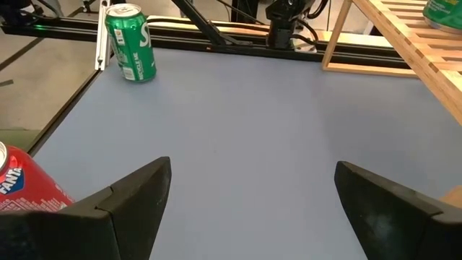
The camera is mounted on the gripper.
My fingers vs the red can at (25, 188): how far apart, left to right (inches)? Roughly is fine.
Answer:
7 inches to the left
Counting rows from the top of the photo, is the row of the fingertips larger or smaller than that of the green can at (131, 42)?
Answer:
larger
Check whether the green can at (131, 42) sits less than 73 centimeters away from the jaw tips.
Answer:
yes
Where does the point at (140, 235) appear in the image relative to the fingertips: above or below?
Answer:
below
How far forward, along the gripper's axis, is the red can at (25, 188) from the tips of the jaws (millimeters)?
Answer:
approx. 59 millimeters
